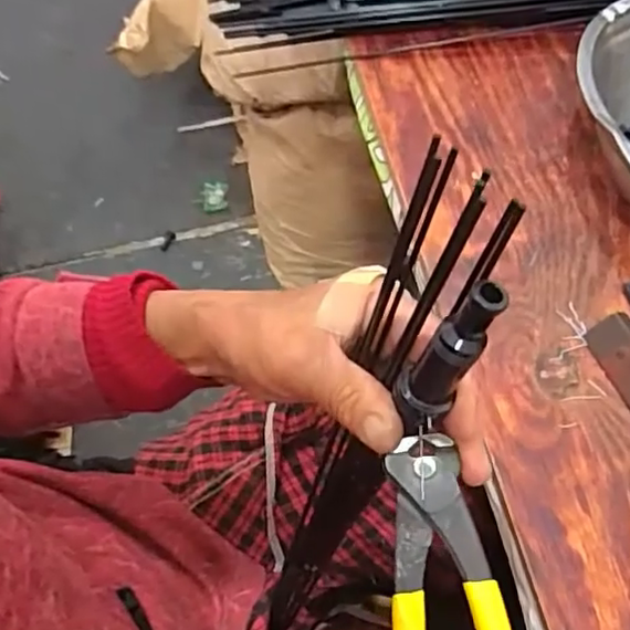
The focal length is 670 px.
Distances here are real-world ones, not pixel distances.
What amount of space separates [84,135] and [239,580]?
4.453 ft

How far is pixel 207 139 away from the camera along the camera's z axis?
1548 mm

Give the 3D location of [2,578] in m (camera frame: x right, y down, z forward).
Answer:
(-0.113, 0.098, 0.245)

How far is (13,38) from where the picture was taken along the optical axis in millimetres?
1724

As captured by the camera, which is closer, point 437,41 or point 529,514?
point 529,514

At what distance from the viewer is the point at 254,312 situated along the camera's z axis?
311 millimetres

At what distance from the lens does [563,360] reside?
41.1 cm

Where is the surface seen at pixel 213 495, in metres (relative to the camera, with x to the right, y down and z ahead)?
(-0.073, 0.137, 0.492)

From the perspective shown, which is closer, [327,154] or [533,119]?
[533,119]

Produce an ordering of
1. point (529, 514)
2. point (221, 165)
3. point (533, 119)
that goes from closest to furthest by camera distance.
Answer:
point (529, 514) → point (533, 119) → point (221, 165)

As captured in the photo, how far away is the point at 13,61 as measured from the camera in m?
1.688

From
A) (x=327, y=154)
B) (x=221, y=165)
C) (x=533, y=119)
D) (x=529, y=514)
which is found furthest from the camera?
(x=221, y=165)

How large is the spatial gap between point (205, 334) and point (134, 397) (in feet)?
0.209

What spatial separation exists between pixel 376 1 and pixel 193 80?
1.060 metres

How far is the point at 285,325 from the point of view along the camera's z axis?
0.297 meters

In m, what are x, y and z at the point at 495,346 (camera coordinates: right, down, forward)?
(0.118, 0.023, 0.423)

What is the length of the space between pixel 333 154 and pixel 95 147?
80.8 cm

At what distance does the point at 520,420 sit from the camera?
393 millimetres

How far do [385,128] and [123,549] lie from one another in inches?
13.37

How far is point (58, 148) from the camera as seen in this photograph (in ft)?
5.338

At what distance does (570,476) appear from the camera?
377mm

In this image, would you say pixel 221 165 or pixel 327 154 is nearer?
pixel 327 154

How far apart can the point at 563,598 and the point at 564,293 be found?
0.633 ft
